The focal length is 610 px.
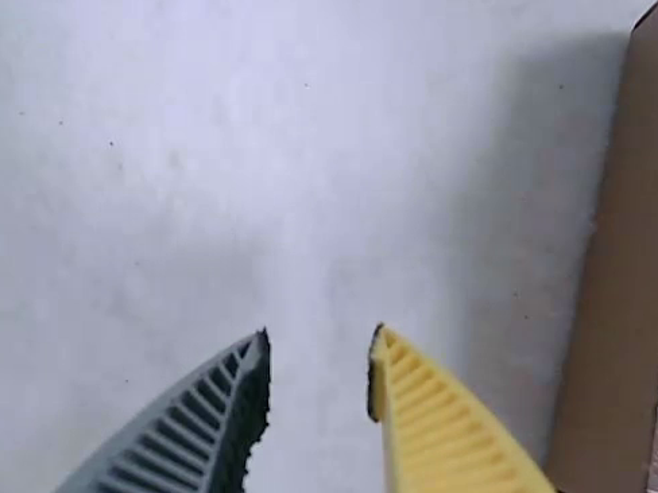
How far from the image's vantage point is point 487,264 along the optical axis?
0.179 metres

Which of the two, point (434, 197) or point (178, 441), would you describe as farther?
point (434, 197)

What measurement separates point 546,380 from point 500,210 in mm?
51

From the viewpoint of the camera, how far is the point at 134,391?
0.167m

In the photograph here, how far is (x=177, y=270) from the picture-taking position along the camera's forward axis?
0.174m

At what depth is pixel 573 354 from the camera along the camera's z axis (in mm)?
172

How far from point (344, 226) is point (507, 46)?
7.8 cm

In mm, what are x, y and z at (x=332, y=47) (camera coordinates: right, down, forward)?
(1, -62, 192)

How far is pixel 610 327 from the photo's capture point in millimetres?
155

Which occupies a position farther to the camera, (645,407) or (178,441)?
(645,407)

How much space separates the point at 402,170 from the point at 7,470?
13.8 centimetres

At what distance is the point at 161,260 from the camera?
0.175m

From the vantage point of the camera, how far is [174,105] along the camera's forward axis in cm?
18.5

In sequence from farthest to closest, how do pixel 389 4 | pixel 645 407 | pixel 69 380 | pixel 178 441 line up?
1. pixel 389 4
2. pixel 69 380
3. pixel 645 407
4. pixel 178 441

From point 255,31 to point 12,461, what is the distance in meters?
0.143

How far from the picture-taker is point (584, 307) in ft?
0.571

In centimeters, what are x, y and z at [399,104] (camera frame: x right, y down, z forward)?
(2.2, -4.4, 18.9)

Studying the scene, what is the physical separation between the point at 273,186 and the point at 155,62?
54 millimetres

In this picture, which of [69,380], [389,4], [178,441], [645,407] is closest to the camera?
[178,441]

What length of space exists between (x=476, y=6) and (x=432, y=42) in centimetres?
2.0

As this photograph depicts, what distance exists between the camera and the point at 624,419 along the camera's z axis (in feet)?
0.448

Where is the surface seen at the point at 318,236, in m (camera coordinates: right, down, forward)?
(-0.003, -0.003, 0.179)
